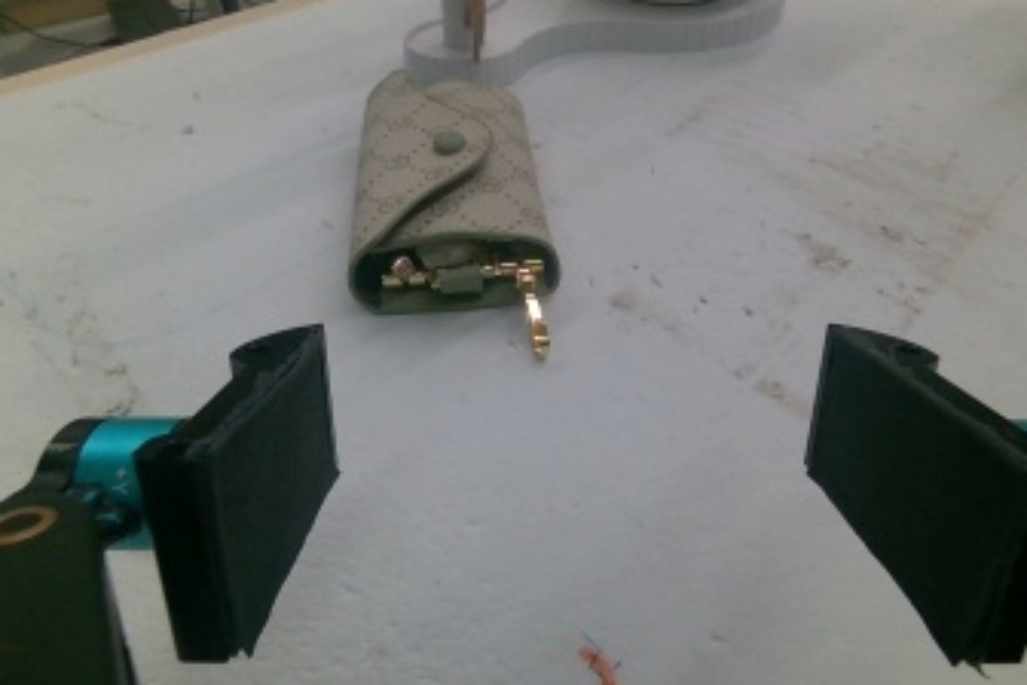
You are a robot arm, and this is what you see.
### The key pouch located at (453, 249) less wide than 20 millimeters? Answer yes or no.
no

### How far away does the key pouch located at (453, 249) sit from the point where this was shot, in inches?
From the viewpoint of this photo, the key pouch located at (453, 249) is 7.7 inches away.

